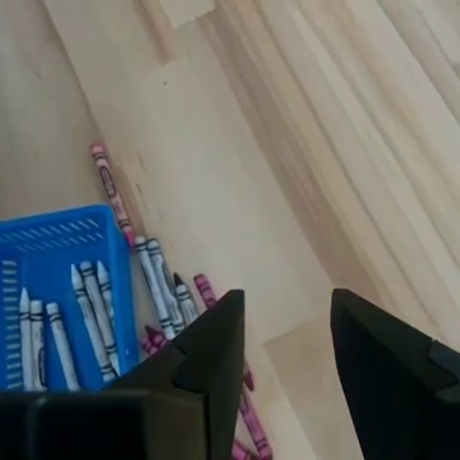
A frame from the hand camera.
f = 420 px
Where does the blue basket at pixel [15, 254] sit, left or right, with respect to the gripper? left
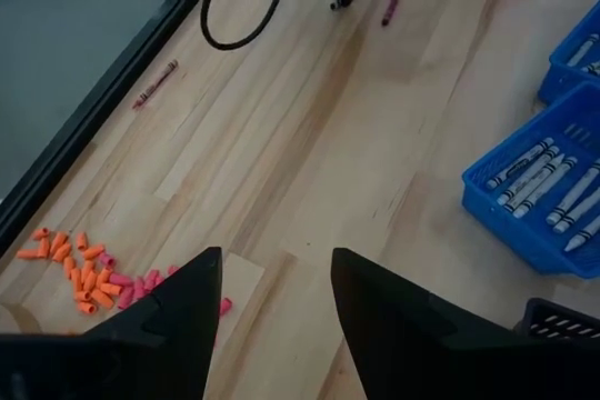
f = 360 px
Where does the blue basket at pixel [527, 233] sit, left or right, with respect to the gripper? right
